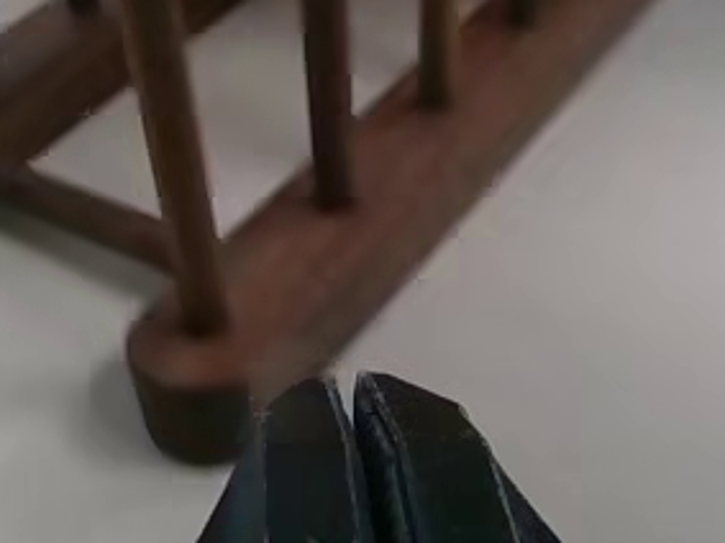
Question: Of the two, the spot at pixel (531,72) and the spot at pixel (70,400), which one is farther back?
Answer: The farther one is the spot at pixel (531,72).

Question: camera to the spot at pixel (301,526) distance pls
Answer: 7.0cm or so.

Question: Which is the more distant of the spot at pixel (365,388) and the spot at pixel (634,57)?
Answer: The more distant is the spot at pixel (634,57).

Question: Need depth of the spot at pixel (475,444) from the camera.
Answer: Around 8.0cm.

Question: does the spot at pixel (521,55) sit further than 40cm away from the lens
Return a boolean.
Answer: False

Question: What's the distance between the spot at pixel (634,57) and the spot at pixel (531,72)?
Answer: That's roughly 4.1cm.

